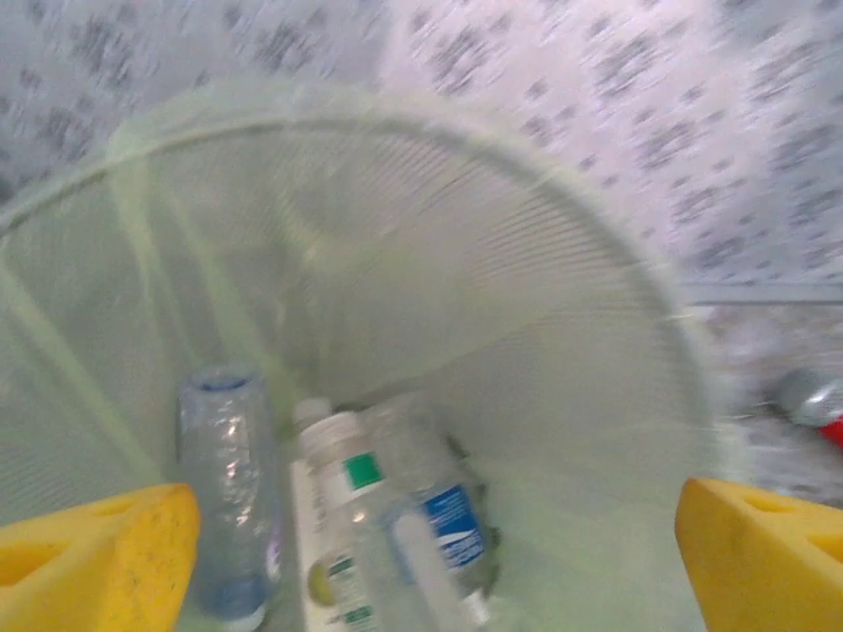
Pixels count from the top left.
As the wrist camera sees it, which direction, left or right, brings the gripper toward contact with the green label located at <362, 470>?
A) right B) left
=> B
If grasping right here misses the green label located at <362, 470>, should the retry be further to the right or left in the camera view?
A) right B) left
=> B
